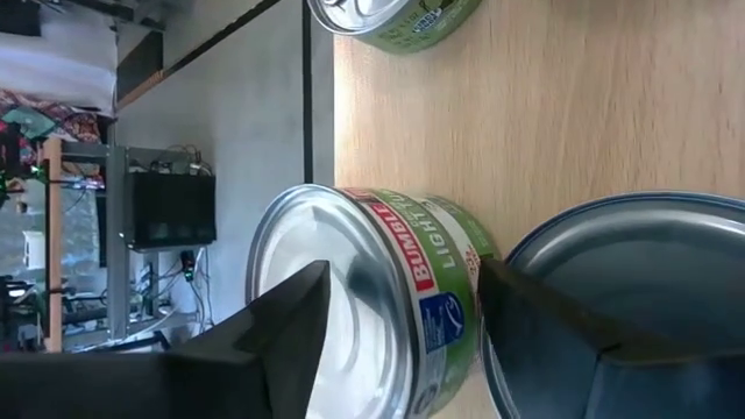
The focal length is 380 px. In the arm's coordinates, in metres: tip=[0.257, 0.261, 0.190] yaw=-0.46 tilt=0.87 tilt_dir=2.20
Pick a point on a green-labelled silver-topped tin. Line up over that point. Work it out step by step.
Green-labelled silver-topped tin: at (373, 304)
Going straight down, the gripper lands at: (409, 278)
Gap right in the picture ≈ -0.004 m
Gap up in the picture ≈ -0.006 m
Picture right, in the arm's axes = (cos(yaw), sin(yaw)) = (cos(-0.46), sin(-0.46)) = (0.896, -0.444)
Picture up, in the arm's axes = (-sin(yaw), cos(yaw)) = (0.444, 0.896)
Move = gap right × picture right + gap up × picture up = -0.004 × (0.896, -0.444) + (-0.006) × (0.444, 0.896) = (-0.006, -0.004) m
Target = tip + move = (0.257, 0.261) + (-0.006, -0.004) = (0.251, 0.257) m
Length of the move = √((-0.006)² + (-0.004)²) = 0.007 m
Lined up already (within 0.02 m)? 0.007 < 0.02, so yes
